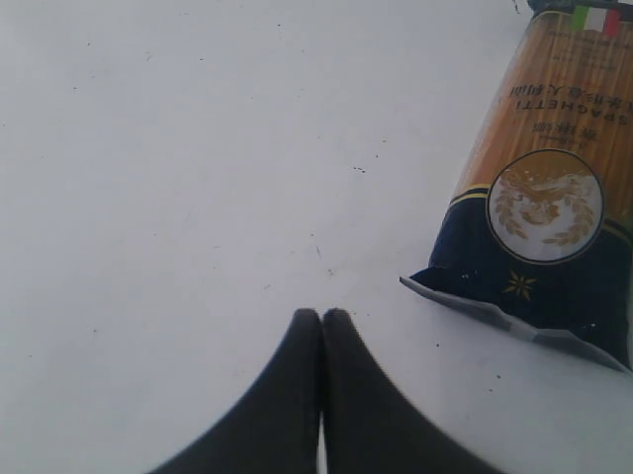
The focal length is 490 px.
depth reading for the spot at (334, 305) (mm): 253
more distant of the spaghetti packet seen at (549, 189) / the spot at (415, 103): spot at (415, 103)
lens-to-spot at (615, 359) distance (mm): 205
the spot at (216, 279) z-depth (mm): 275
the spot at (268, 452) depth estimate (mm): 63
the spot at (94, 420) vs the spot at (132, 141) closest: spot at (94, 420)
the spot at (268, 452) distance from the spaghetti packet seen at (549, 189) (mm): 228
